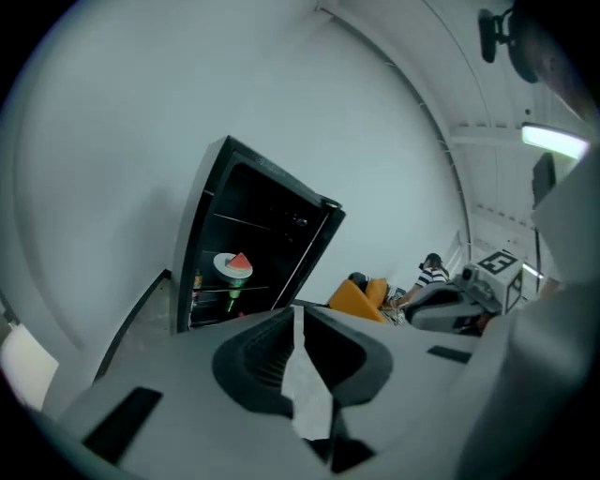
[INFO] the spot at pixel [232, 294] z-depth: 62.3cm.
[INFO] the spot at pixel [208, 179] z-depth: 22.7cm.
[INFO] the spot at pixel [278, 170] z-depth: 30.4cm.
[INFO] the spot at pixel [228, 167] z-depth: 23.6cm.
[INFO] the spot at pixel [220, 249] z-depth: 61.0cm.
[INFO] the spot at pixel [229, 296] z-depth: 63.8cm.
